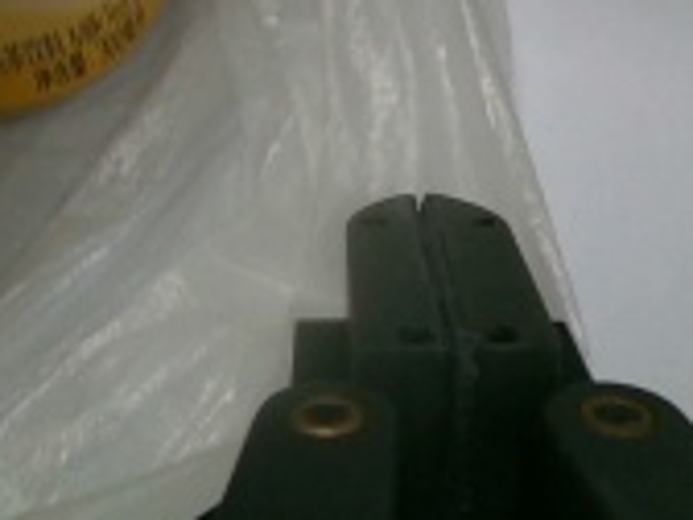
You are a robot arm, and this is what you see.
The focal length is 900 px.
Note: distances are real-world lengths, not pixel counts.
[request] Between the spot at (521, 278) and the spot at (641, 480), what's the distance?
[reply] approximately 30 mm
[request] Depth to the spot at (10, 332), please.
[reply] approximately 117 mm
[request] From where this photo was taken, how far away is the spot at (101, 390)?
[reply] approximately 101 mm
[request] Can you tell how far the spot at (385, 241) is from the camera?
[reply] approximately 102 mm
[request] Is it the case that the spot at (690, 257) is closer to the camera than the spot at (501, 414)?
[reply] nope
